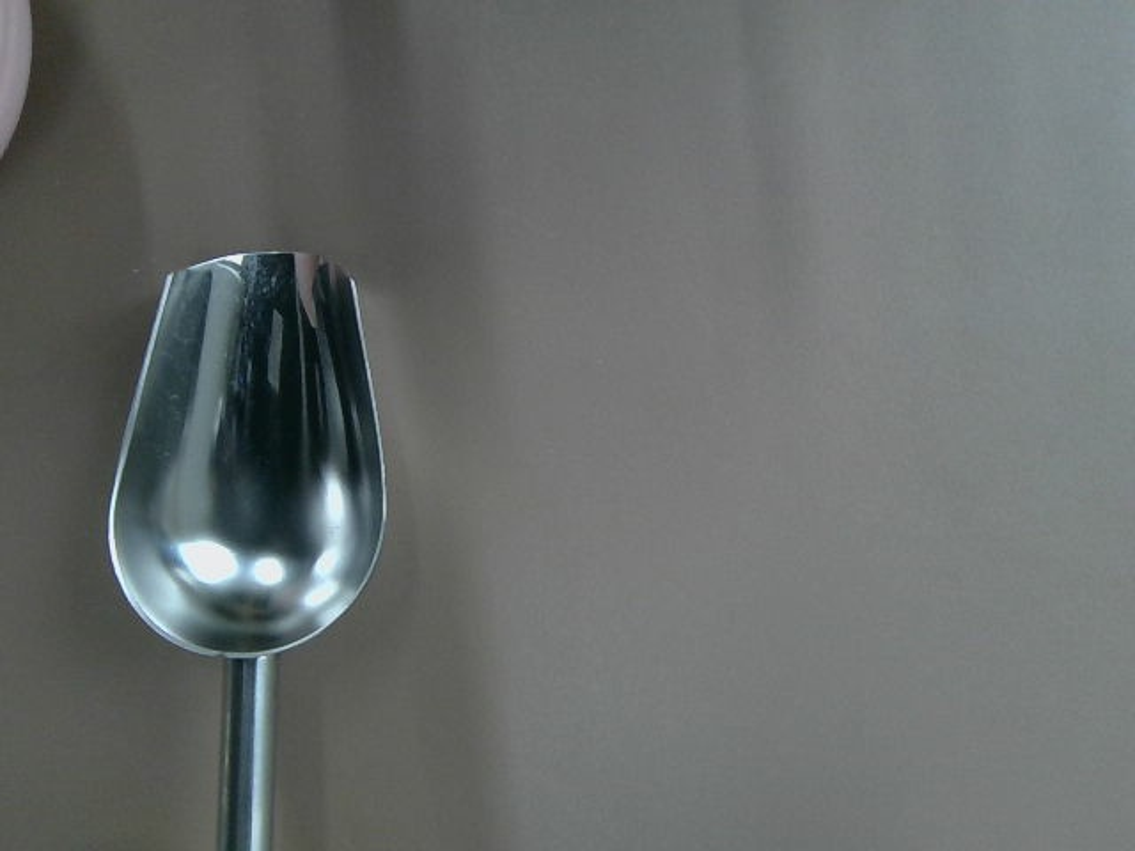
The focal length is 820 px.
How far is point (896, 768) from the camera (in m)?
0.345
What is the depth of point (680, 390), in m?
0.332
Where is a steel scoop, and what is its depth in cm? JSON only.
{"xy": [250, 495], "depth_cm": 29.6}
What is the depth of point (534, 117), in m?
0.323
